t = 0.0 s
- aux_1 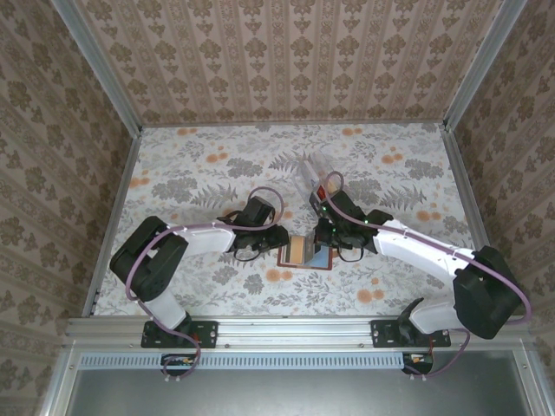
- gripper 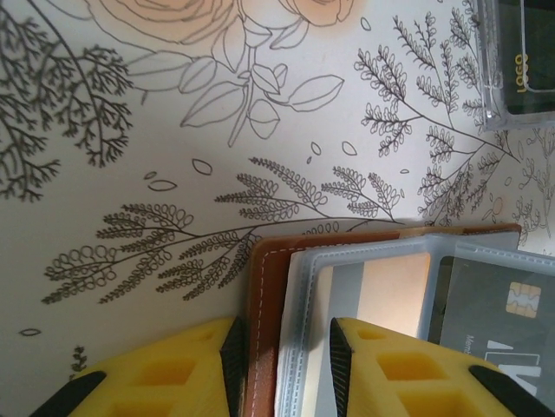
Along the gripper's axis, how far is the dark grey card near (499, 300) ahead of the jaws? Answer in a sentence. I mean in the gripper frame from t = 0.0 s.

The approach-axis offset between the TCP and the dark grey card near (499, 300) is 0.024 meters.

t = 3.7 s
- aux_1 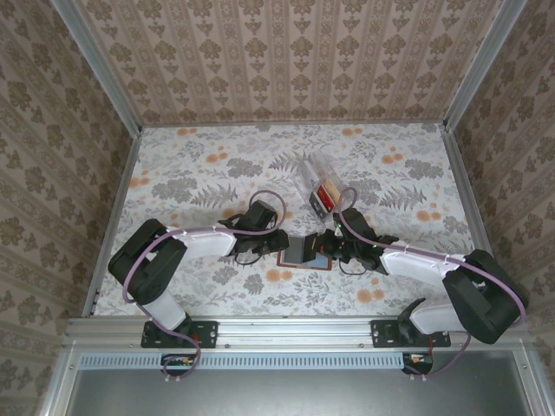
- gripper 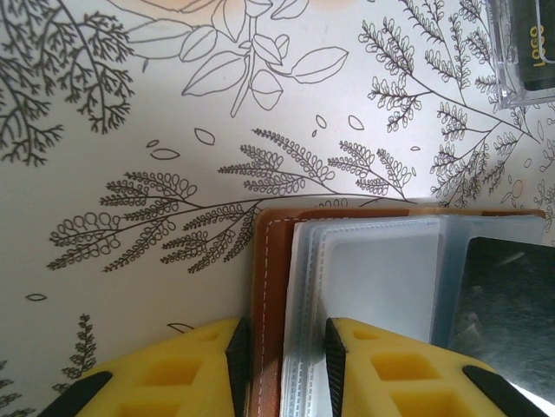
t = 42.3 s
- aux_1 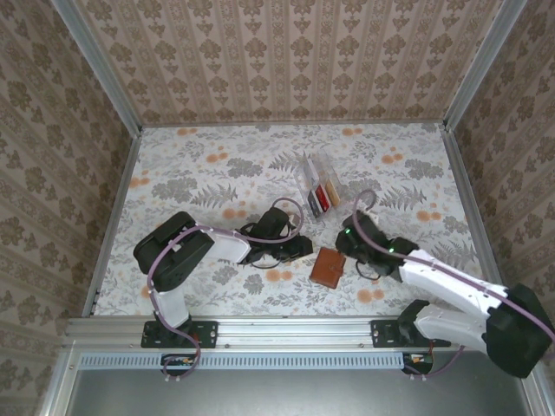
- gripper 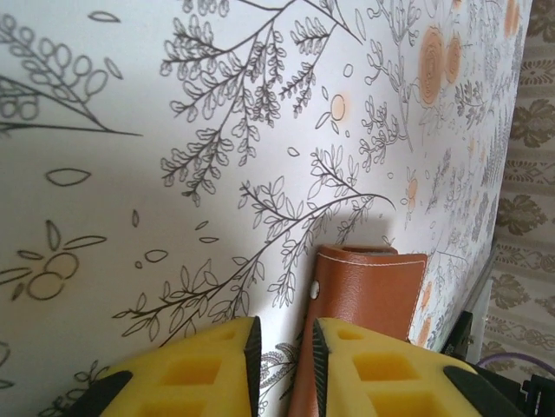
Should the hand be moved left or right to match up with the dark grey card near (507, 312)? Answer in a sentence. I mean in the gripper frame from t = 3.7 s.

The side of the gripper that the dark grey card near (507, 312) is on is the right.

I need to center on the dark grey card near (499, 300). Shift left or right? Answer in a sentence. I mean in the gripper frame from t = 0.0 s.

To bring the tool in line with the dark grey card near (499, 300), nudge it right.

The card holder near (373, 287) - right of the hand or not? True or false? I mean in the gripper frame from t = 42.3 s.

true

